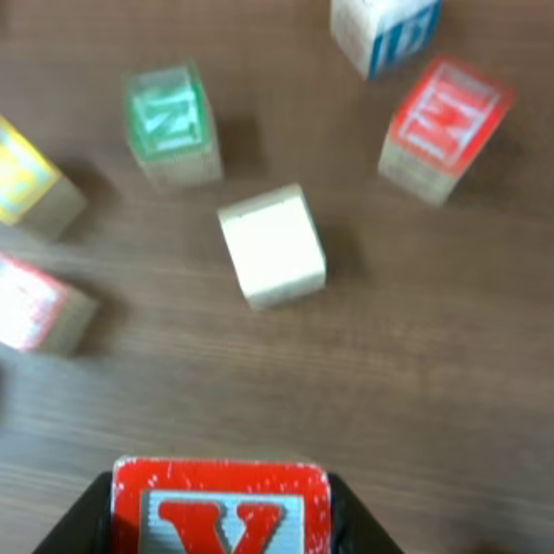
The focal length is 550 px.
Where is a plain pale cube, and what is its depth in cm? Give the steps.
Location: (272, 247)
Endpoints: (232, 261), (317, 233)
Size in the image = √((317 − 232)² + (261 − 233)²) = 89 px
True size ≈ 3.2 cm
Depth = focal length × true size ÷ size in the image = 550 × 3.2 ÷ 89 = 19.8 cm
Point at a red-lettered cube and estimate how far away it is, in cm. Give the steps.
Location: (445, 125)
Endpoints: (403, 104), (477, 155)
Size in the image = √((477 − 403)² + (155 − 104)²) = 90 px
True size ≈ 3.2 cm
Depth = focal length × true size ÷ size in the image = 550 × 3.2 ÷ 90 = 19.6 cm
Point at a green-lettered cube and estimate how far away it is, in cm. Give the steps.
Location: (173, 123)
Endpoints: (156, 71), (183, 185)
Size in the image = √((183 − 156)² + (185 − 71)²) = 117 px
True size ≈ 4.6 cm
Depth = focal length × true size ÷ size in the image = 550 × 4.6 ÷ 117 = 21.6 cm
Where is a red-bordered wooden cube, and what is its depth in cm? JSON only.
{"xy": [220, 546], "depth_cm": 7.7}
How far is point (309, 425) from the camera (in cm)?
21.0
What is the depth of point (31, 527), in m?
0.221
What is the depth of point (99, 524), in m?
0.073
